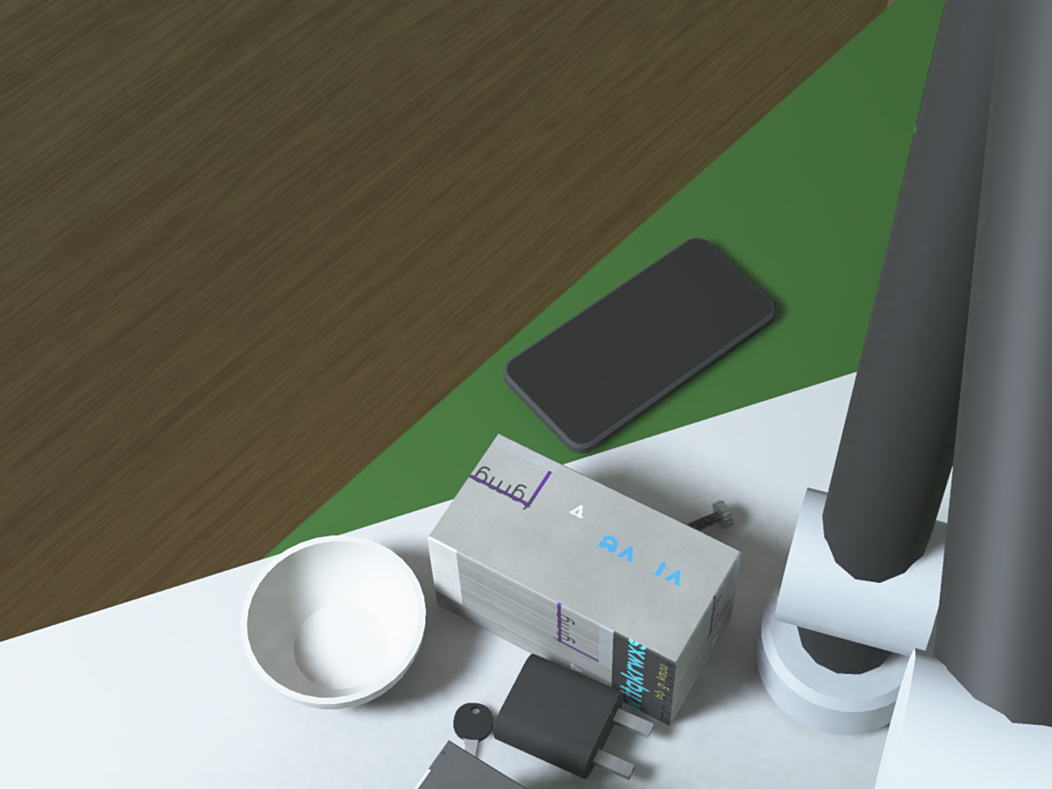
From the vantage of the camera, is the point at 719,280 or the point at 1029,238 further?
the point at 719,280

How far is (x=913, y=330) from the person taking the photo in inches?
25.72

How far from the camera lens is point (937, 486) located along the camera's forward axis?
0.711 metres

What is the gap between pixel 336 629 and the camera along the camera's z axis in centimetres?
86.3

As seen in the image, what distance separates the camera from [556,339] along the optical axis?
0.947 meters

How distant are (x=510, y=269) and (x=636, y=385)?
0.755 meters

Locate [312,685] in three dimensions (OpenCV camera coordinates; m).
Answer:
(-0.101, 0.138, 0.846)

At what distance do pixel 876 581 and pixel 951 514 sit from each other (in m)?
0.267

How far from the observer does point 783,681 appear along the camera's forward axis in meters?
0.813

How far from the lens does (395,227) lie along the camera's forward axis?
1.469 m

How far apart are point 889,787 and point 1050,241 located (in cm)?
14.8

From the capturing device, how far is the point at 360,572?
865 millimetres

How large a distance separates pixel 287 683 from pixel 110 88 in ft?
1.473

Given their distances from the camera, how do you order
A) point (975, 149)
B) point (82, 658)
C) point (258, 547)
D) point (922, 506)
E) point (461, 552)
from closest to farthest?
point (975, 149) < point (922, 506) < point (461, 552) < point (82, 658) < point (258, 547)

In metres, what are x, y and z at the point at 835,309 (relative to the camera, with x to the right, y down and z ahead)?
(0.167, -0.046, 0.962)

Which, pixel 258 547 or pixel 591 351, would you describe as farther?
pixel 258 547

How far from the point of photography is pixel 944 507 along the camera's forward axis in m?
0.895
